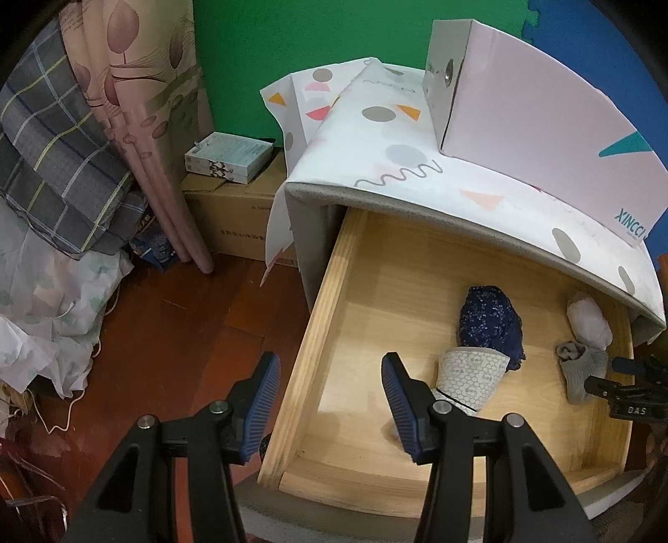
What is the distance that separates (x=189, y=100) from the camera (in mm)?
360

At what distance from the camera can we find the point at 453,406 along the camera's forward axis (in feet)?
0.238

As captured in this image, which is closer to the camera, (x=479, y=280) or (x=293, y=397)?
(x=293, y=397)

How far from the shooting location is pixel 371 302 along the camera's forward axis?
260 mm

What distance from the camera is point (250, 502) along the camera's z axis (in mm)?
95

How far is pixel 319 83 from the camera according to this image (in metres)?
0.308

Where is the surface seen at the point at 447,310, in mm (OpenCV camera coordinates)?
(126, 25, 255)

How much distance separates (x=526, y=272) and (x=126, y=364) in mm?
913

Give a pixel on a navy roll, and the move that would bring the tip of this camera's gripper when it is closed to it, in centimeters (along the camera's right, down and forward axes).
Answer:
[491,320], offset (15.7, -0.3, 8.3)

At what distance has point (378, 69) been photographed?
0.258 metres

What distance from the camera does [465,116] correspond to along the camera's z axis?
0.131 meters

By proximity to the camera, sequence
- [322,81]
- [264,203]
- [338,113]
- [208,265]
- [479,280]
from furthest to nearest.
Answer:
[208,265] > [264,203] > [322,81] > [479,280] > [338,113]

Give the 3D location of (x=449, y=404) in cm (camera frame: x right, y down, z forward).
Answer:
(4.0, 3.9, 7.3)

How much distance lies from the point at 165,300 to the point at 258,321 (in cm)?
29.9

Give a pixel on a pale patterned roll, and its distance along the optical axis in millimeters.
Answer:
[468, 382], 176 millimeters

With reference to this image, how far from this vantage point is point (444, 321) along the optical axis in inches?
9.81

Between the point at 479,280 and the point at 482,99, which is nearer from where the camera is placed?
the point at 482,99

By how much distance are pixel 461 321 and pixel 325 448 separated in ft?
0.586

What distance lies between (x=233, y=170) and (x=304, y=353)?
0.466 m
